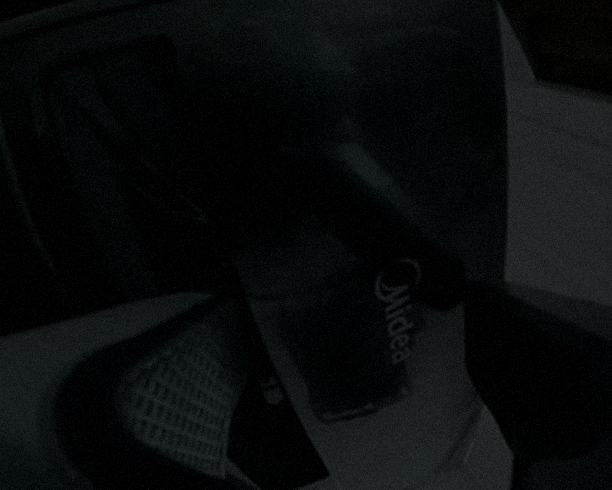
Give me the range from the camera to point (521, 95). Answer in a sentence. In camera coordinates, point (521, 95) has a depth of 1.56 metres.
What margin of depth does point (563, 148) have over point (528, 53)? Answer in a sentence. From the camera, point (563, 148) is more distant than point (528, 53) by 0.28 metres.
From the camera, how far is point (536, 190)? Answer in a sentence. Point (536, 190) is at a depth of 2.07 metres.
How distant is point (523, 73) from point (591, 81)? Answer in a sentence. Measured point to point, point (591, 81) and point (523, 73) are 0.44 metres apart.
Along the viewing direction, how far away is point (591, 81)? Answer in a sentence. In camera coordinates, point (591, 81) has a depth of 1.20 metres.
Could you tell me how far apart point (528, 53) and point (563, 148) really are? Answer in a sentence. The estimated distance from point (563, 148) to point (528, 53) is 0.70 metres.
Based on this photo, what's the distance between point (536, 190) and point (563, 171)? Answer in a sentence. Between point (536, 190) and point (563, 171), the distance is 0.33 metres.
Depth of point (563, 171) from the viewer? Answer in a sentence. The z-distance from the camera to point (563, 171) is 1.74 metres.
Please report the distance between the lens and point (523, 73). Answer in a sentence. The depth of point (523, 73) is 1.52 metres.
